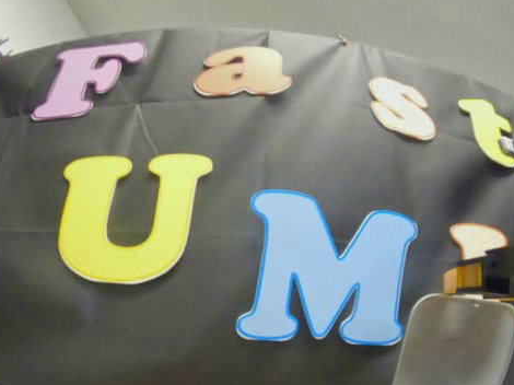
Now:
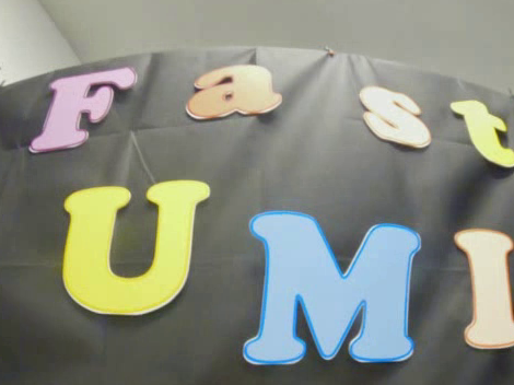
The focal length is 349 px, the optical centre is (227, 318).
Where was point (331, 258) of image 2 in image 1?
[329, 240]
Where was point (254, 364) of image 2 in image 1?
[246, 339]
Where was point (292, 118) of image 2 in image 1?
[300, 101]
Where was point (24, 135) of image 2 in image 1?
[27, 103]
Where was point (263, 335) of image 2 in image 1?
[256, 310]
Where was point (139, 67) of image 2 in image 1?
[149, 42]
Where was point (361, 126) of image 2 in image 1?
[368, 114]
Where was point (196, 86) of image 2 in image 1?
[205, 64]
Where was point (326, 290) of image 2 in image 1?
[322, 270]
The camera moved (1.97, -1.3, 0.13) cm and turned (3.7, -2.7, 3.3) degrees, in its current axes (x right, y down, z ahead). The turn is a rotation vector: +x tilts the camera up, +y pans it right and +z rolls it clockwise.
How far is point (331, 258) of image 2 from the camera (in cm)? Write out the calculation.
In image 1: (329, 240)
Lens distortion: too large to triangulate
Depth by eye: about 71.5 cm
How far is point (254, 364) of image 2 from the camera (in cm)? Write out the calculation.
In image 1: (246, 339)
Lens distortion: too large to triangulate
Depth by eye: about 71.1 cm
